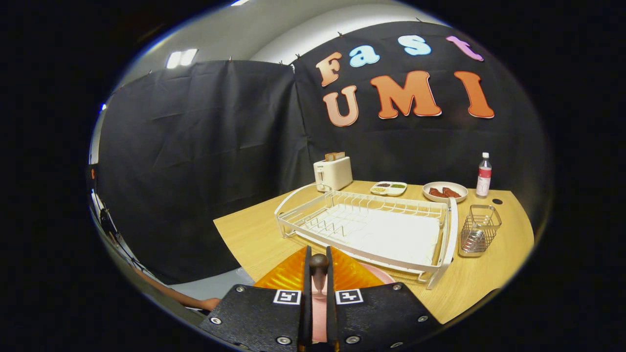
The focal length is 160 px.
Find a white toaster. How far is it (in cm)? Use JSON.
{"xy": [333, 171], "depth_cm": 69.5}
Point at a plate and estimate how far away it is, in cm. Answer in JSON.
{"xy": [383, 191], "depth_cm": 62.9}
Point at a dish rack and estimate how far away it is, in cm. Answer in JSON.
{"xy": [390, 231], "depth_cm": 36.4}
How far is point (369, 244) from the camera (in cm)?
33.7
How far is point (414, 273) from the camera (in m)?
0.209
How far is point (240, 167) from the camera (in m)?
0.923
